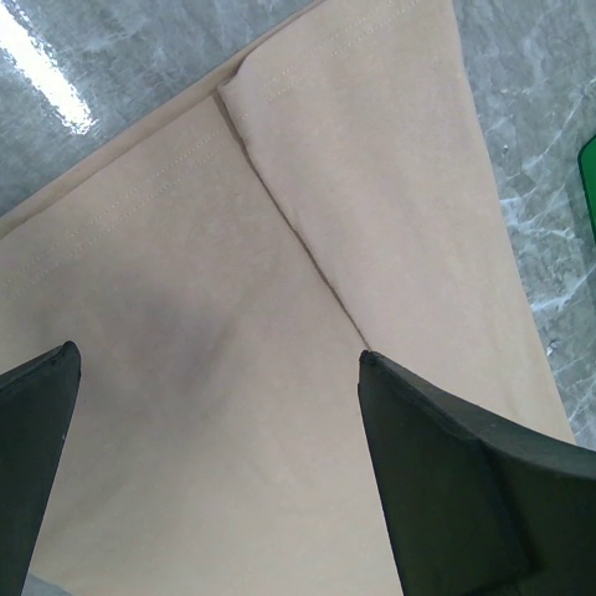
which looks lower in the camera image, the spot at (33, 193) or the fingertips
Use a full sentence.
In the camera image, the fingertips appear lower than the spot at (33, 193).
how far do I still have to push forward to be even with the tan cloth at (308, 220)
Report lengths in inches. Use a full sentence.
To be level with the tan cloth at (308, 220), the gripper must still advance 4.4 inches.
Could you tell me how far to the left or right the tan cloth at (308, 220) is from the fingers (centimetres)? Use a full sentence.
To be in line with the tan cloth at (308, 220), the fingertips should slide 4.1 centimetres to the right.
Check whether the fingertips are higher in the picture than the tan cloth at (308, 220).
No.
